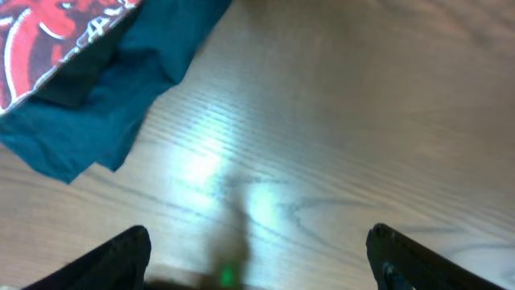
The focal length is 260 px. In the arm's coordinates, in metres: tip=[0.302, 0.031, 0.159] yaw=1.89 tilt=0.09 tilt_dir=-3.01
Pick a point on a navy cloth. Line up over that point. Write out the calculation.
Navy cloth: at (61, 138)
Spot straight below the gripper: (255, 116)
Gap right in the image ≈ -0.139 m
Gap up in the image ≈ 0.002 m
Image right, in the arm's axes = (cos(yaw), sin(yaw)) = (cos(1.89), sin(1.89)) = (-0.314, 0.949)
Image up, in the arm's axes = (-sin(yaw), cos(yaw)) = (-0.949, -0.314)
Move = gap right × image right + gap up × image up = -0.139 × (-0.314, 0.949) + 0.002 × (-0.949, -0.314) = (0.042, -0.133) m
Goal = tip + move = (0.302, 0.031) + (0.042, -0.133) = (0.344, -0.102) m
Distance to move = √(0.042² + (-0.133)²) = 0.139 m
Lined up to begin with (within 0.02 m)? 0.139 ≥ 0.02, so no
